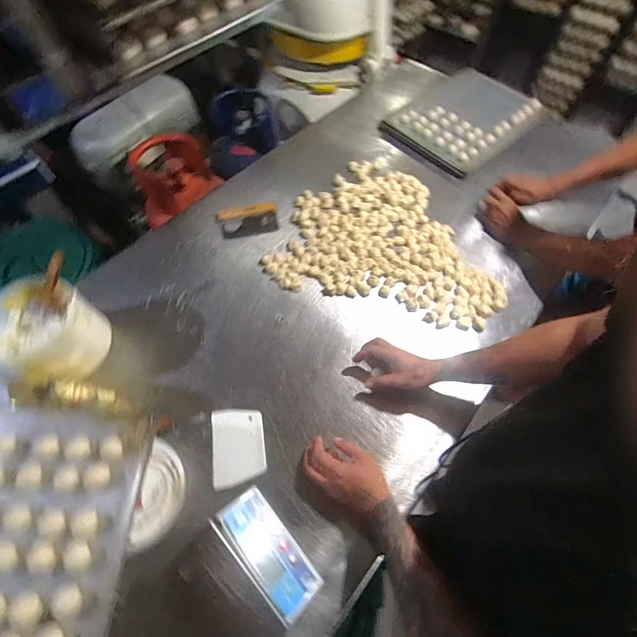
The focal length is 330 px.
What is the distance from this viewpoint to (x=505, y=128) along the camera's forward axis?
0.96m

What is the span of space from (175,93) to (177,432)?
1.19 meters

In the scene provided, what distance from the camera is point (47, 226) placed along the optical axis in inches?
44.88

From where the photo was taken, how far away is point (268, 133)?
1.22 metres

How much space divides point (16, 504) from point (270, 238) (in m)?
0.67

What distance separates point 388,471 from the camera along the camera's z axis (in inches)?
23.67

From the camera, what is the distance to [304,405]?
656 millimetres

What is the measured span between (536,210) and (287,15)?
94.0 centimetres

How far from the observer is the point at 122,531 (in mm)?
404

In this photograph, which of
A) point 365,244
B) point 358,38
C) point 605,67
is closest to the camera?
point 365,244

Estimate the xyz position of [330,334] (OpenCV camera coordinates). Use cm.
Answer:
(2.7, 3.5, 73.5)

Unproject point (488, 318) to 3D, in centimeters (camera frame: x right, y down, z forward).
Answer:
(37.0, 0.0, 72.8)

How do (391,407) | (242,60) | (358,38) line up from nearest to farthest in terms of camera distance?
(391,407) → (358,38) → (242,60)

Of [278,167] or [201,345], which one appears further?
[278,167]

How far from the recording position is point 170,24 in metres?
0.44

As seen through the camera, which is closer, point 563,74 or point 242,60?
point 242,60

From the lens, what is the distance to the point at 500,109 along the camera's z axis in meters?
1.16

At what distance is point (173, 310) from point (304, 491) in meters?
0.47

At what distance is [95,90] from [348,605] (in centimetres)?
81.0

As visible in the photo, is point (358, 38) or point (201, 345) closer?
point (201, 345)

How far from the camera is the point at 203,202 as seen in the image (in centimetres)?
92.0

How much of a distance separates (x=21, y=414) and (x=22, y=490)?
3.78 inches

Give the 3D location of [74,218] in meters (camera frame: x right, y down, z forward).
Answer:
(-0.950, -0.388, 1.302)
